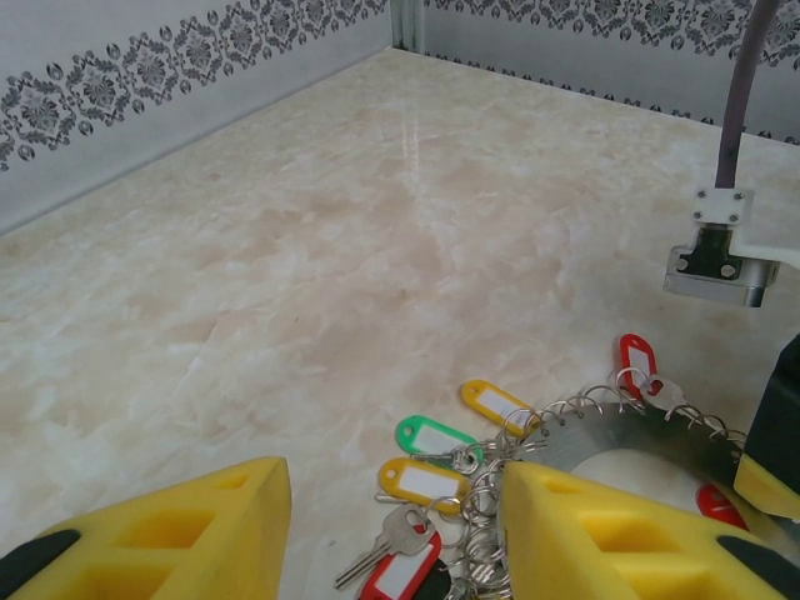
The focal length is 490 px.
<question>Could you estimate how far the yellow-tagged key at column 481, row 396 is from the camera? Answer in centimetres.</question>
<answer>About 29 centimetres from the camera.</answer>
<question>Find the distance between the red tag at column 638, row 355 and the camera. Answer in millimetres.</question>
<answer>The red tag at column 638, row 355 sits about 302 millimetres away.</answer>
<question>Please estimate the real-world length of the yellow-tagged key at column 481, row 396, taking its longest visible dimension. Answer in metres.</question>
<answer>Roughly 0.04 metres.</answer>
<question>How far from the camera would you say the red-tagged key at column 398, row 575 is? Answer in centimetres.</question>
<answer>It's about 23 centimetres away.</answer>
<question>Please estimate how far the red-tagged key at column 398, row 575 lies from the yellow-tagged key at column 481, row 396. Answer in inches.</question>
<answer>Roughly 4 inches.</answer>
